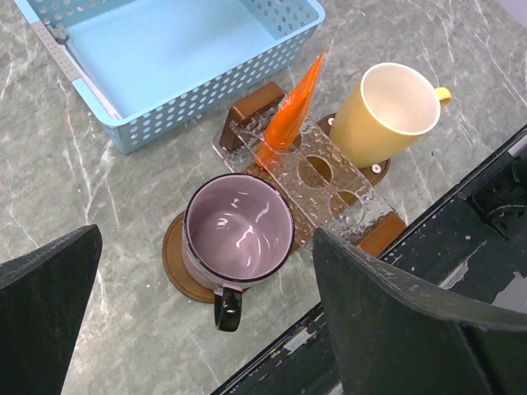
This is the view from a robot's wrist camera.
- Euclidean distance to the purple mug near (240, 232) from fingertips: 8.7 inches.
